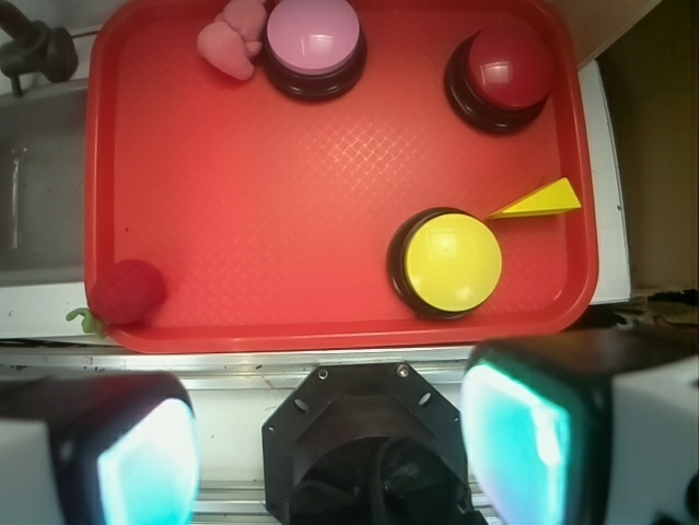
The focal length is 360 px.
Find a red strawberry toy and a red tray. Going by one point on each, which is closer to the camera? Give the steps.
Red strawberry toy: pixel (127, 291), depth ≈ 26.1 cm
Red tray: pixel (253, 219), depth ≈ 29.2 cm
Comparison: 26.1 < 29.2
Closer: red strawberry toy
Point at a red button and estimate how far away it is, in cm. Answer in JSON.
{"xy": [505, 71], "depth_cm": 26.5}
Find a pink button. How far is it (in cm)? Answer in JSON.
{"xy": [315, 42], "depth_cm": 26.5}
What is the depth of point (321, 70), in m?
0.268
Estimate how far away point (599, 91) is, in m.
0.308
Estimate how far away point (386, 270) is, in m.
0.292
